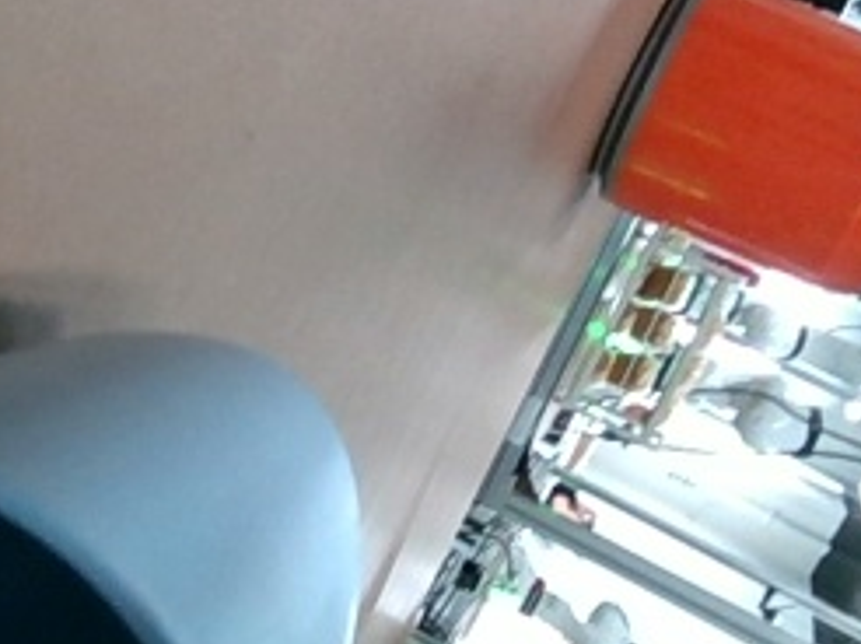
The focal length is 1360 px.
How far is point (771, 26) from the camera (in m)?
0.909
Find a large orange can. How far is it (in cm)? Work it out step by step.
Location: (778, 134)
Opposite edges: (729, 253), (838, 17)
Size in pixels = sqrt((838 - 729)^2 + (253 - 17)^2) = 260 px
Physical size: about 17.3 cm
Distance from the camera = focal length * physical size / size in pixels = 1360 * 17.3 / 260 = 90.5 cm
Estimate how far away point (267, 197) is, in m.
0.300
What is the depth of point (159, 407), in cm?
16.4
